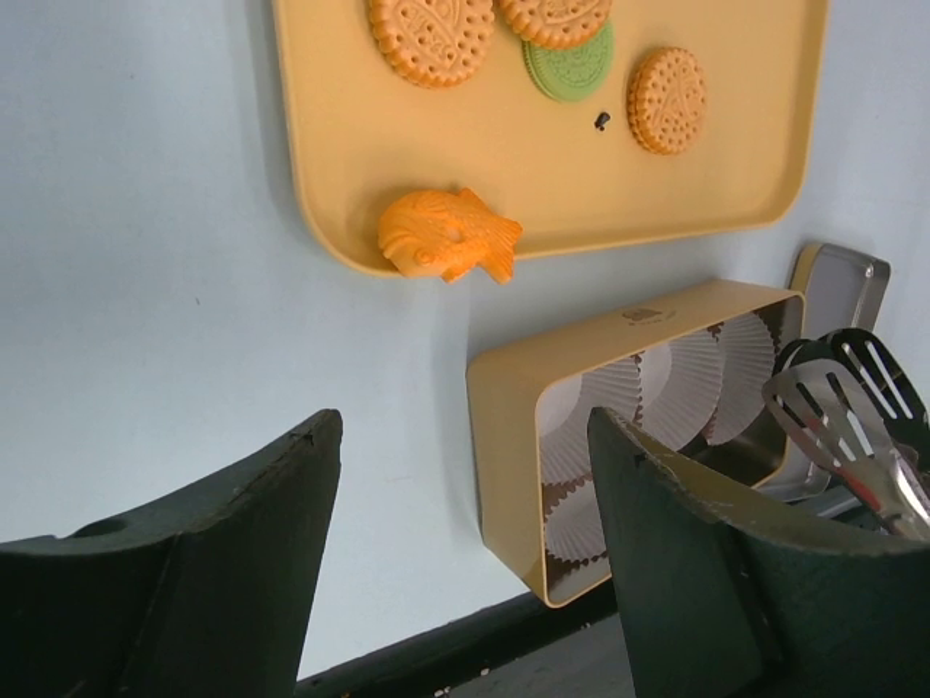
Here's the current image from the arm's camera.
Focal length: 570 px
If the gripper were directly over the orange fish-shaped snack but should be over the paper cup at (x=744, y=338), which way should it shift to correct the error, right or left? right
Starting above the orange fish-shaped snack, does the gripper need to move left in the image to reach the paper cup? no
With one ping from a sonar on the camera, would it pick up the echo off the orange fish-shaped snack after the one off the paper cup? no
To bring the camera into contact with one of the paper cup or the orange fish-shaped snack, which needs more travel? the paper cup
When handing tools across in bottom-to-top image order, which of the paper cup or the orange cookie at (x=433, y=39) passes over last? the orange cookie
